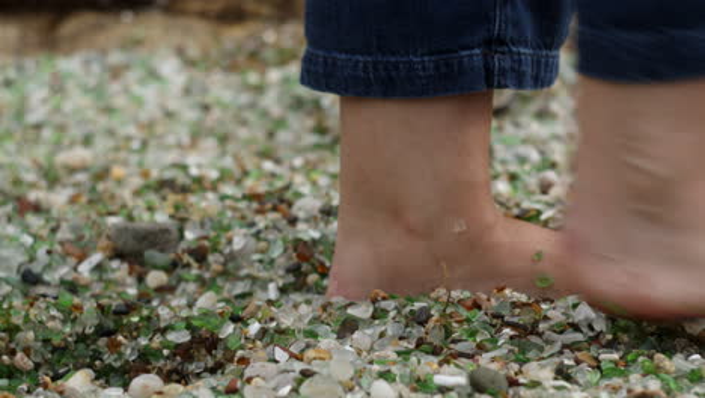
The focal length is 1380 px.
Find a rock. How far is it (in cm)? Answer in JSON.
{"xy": [143, 238], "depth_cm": 95.5}
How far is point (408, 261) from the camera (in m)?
0.815
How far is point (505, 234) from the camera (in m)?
0.813
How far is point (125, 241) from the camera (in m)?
0.956
